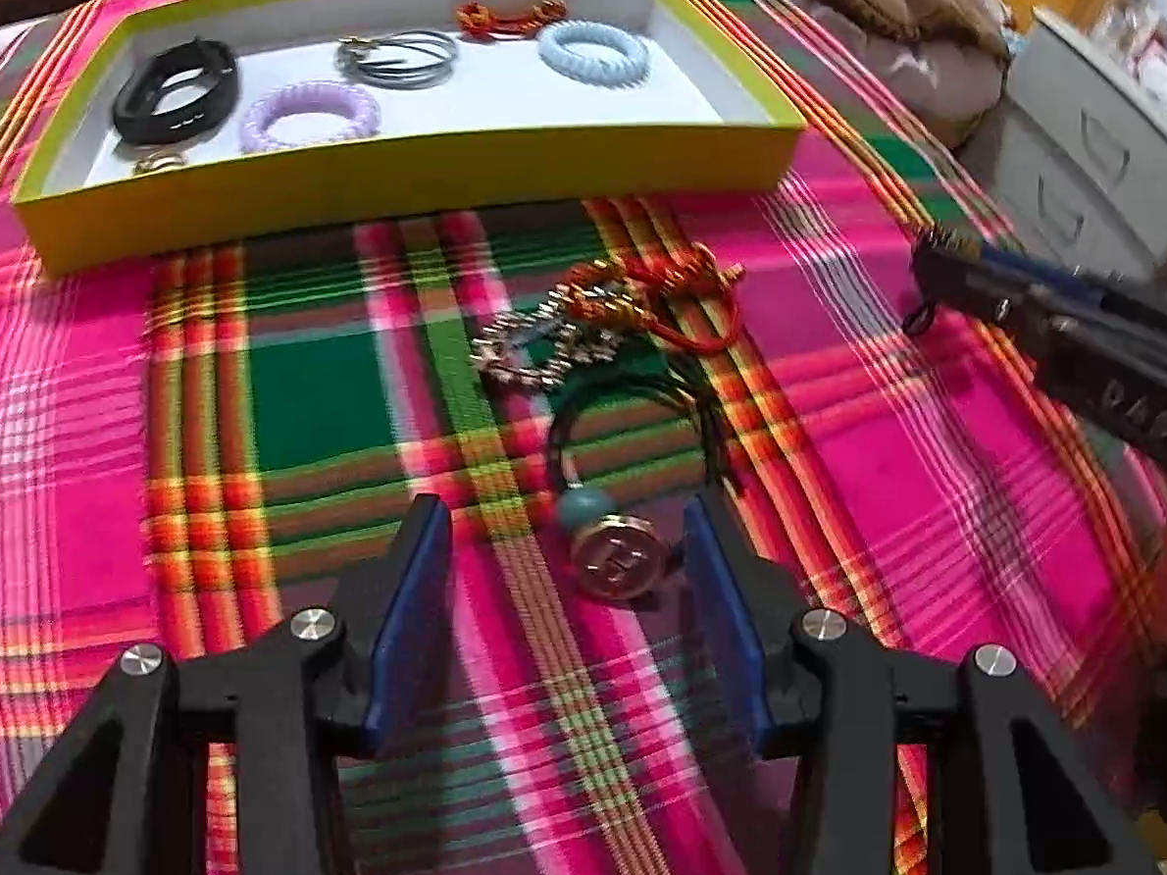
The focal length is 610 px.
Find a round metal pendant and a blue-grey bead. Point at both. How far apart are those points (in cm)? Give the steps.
Round metal pendant: at (620, 556), depth ≈ 12.4 cm
Blue-grey bead: at (582, 507), depth ≈ 13.0 cm
Gap in the image plane ≈ 1.2 cm
Depth gap = 13.0 - 12.4 = 0.6 cm
Distance = sqrt(gap in the image plane^2 + depth gap^2) = sqrt(1.2^2 + 0.6^2) = 1.3 cm
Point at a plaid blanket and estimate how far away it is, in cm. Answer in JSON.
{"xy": [173, 440], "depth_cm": 13.0}
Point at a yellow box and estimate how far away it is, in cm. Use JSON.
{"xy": [402, 175], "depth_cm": 17.0}
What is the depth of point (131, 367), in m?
0.138
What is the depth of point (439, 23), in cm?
26.4
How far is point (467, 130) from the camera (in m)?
0.163
